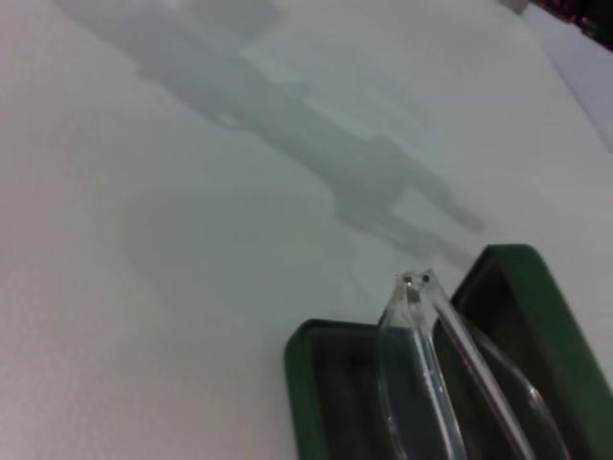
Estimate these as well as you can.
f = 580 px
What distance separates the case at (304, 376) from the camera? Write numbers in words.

twenty-one centimetres

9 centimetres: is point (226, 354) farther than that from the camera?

yes

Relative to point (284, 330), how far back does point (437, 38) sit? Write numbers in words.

thirty centimetres

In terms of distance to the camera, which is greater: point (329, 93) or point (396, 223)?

point (329, 93)

